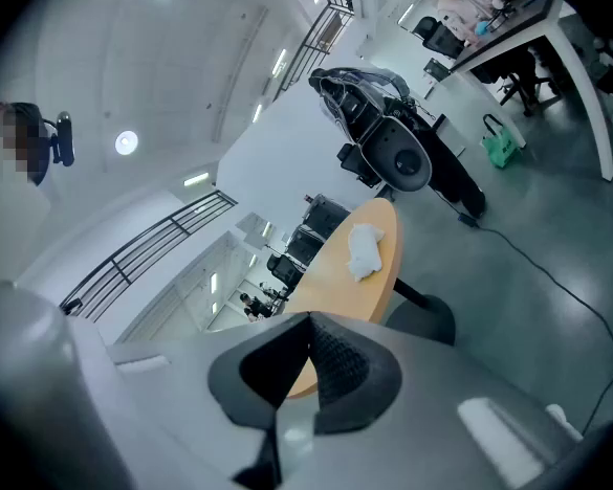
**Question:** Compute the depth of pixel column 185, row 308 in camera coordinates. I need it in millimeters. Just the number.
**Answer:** 2951

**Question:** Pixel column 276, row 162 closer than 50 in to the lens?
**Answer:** no

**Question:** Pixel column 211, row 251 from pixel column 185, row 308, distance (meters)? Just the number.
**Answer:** 1.55

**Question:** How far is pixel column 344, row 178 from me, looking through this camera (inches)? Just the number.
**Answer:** 93

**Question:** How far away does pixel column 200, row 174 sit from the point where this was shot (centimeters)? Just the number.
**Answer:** 393

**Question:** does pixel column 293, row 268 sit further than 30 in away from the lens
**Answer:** yes

